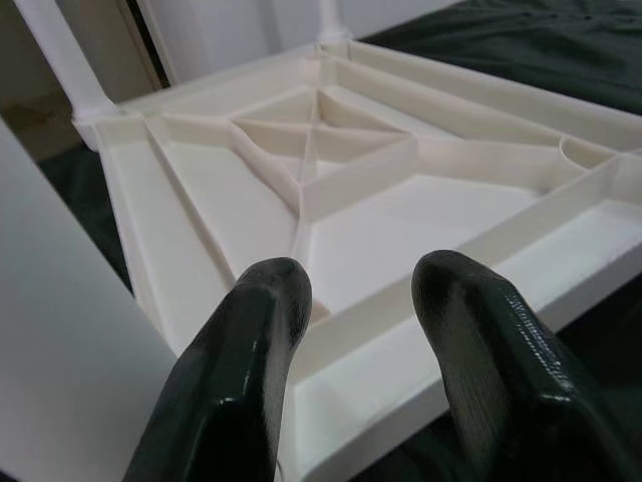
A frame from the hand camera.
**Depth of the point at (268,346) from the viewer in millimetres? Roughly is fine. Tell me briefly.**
Somewhere near 65 millimeters.

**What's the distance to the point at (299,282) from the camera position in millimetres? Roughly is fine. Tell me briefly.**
95 millimeters from the camera.

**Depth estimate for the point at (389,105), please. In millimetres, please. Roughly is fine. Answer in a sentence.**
It's 378 millimeters away.

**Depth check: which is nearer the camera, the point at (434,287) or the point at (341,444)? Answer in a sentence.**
The point at (434,287) is closer.

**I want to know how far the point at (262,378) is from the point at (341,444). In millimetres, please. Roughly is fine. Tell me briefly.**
Just about 72 millimeters.

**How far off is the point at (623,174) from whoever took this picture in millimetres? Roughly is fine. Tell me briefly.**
Approximately 189 millimeters.

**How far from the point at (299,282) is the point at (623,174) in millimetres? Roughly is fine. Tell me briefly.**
roughly 177 millimeters

